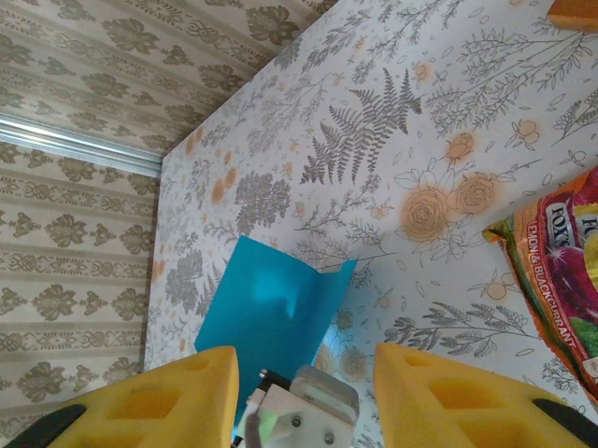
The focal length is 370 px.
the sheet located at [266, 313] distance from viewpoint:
0.312m
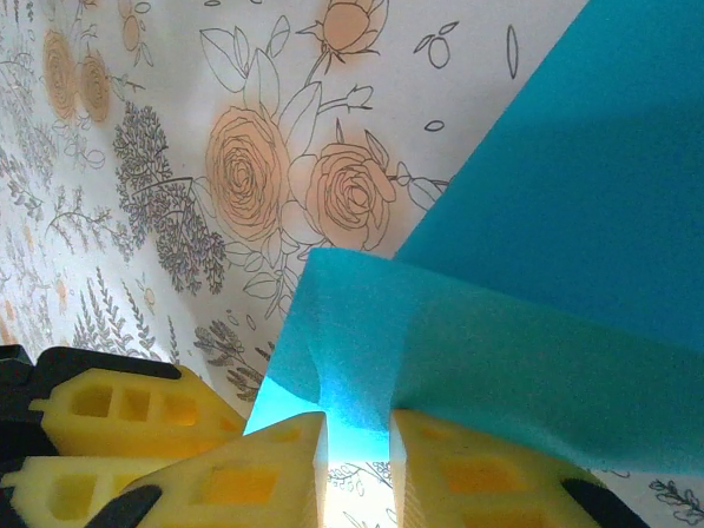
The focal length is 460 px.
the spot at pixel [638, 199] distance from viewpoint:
0.054m
